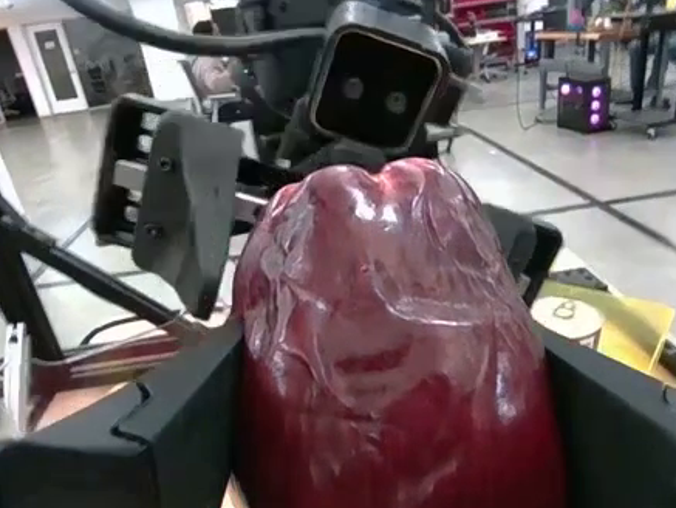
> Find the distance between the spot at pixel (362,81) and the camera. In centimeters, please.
19.6 centimeters
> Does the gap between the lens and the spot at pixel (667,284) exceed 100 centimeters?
yes
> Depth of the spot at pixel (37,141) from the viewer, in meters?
5.205 meters
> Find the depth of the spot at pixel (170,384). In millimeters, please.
73 millimeters
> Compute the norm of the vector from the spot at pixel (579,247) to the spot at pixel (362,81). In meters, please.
2.813 meters
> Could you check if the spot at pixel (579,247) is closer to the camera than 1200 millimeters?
no
